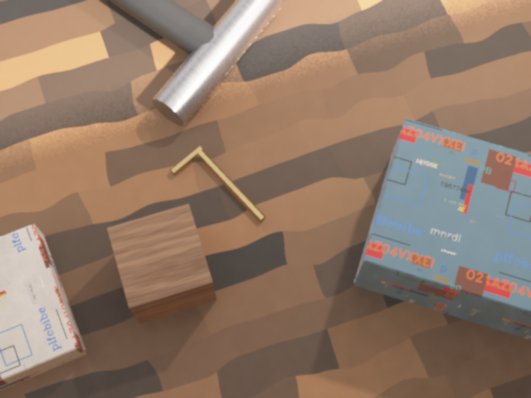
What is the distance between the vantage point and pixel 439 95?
616 mm

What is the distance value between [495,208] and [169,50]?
24.8 centimetres

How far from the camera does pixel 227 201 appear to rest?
592 millimetres

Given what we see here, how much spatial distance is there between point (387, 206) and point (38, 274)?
21.4 cm

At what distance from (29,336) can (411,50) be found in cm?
31.6

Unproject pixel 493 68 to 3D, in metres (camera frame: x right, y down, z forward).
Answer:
(0.156, -0.090, 0.622)

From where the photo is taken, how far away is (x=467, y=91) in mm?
617

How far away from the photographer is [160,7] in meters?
0.607

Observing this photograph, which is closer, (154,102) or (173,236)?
(173,236)

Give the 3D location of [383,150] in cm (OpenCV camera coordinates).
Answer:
(7.9, -3.2, 60.3)

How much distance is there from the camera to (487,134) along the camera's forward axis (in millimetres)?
607

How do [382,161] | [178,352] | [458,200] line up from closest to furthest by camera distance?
[458,200]
[178,352]
[382,161]

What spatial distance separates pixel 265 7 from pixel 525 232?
229 mm

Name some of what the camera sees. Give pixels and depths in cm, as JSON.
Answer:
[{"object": "hex key", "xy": [221, 177], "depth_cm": 59.2}]

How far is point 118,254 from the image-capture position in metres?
0.529

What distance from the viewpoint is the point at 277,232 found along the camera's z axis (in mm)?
586

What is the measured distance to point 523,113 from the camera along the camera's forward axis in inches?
24.09

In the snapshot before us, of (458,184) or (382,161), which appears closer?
(458,184)
